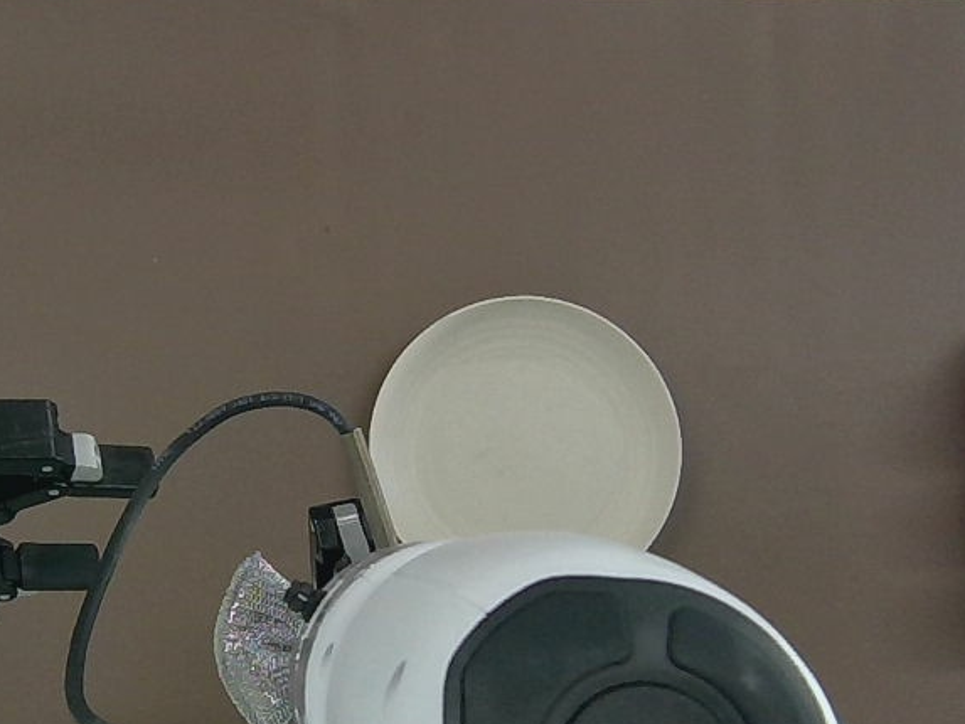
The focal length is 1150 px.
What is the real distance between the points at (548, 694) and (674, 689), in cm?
2.2
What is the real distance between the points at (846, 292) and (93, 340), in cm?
57.3
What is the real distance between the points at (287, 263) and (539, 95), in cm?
23.5
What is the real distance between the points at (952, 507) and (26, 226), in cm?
72.4
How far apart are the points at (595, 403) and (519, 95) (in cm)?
24.7
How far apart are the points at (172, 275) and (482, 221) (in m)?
0.240
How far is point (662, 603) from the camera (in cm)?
20.4
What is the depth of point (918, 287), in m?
0.877
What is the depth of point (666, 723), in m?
0.197
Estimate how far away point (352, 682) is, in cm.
24.8
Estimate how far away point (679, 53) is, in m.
0.893
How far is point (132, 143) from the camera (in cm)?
88.7
